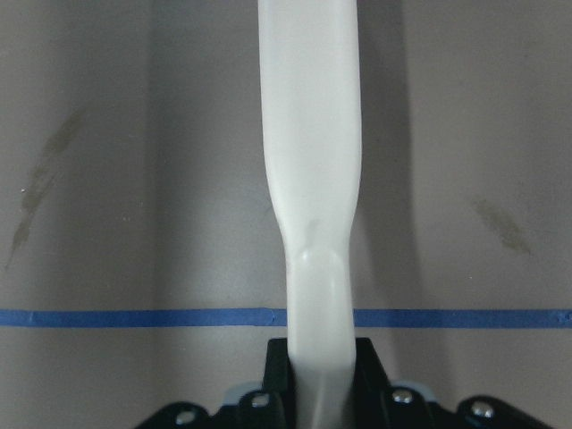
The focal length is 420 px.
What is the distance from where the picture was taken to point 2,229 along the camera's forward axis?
10.07 inches

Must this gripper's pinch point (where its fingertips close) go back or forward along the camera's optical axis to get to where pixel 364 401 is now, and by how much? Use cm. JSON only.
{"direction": "back", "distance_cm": 3.1}

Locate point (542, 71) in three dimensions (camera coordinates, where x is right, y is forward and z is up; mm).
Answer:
(135, 220, 76)

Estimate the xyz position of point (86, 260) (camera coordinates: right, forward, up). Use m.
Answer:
(-0.121, 0.248, -0.028)

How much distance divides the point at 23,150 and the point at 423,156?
0.782 feet

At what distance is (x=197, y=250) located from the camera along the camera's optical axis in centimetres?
24.0

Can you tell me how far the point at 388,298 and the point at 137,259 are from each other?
5.73 inches

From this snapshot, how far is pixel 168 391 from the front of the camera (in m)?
0.240

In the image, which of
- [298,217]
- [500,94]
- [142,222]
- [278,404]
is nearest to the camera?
[278,404]

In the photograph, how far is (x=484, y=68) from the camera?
224 millimetres

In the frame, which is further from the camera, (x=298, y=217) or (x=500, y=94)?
(x=500, y=94)

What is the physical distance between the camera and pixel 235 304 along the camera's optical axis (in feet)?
0.776

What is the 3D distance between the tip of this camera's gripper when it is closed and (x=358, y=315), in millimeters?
73

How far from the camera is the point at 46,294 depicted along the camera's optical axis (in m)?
0.251

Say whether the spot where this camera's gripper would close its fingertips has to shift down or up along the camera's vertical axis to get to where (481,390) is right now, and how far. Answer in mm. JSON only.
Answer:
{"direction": "down", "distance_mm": 35}

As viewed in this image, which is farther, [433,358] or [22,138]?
[22,138]

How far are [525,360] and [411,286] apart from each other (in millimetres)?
70

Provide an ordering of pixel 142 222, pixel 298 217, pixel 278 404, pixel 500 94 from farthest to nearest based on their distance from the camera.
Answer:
pixel 142 222
pixel 500 94
pixel 298 217
pixel 278 404

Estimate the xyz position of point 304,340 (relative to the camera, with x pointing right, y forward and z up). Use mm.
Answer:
(5, 137, -42)

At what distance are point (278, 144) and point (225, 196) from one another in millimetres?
99

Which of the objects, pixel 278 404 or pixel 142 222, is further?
pixel 142 222

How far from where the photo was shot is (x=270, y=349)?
0.148 m

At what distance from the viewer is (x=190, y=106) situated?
243 millimetres

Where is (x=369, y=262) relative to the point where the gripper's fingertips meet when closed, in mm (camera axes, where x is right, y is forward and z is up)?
(33, 68, 31)

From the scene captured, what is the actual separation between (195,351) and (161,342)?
0.021m

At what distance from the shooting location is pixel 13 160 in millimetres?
256

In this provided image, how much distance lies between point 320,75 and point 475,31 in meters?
0.131
